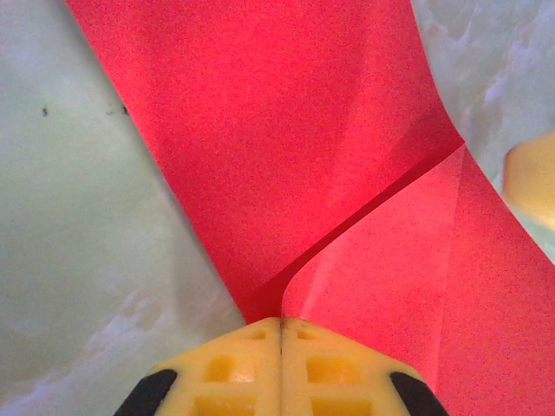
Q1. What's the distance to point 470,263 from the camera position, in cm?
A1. 12.2 cm

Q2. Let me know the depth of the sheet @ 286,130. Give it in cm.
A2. 9.8 cm

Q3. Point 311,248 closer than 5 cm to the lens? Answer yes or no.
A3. No

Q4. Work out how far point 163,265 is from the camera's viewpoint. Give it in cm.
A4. 8.5 cm

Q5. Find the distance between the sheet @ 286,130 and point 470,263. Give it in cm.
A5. 8.3 cm

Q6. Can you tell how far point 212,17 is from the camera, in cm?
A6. 9.0 cm

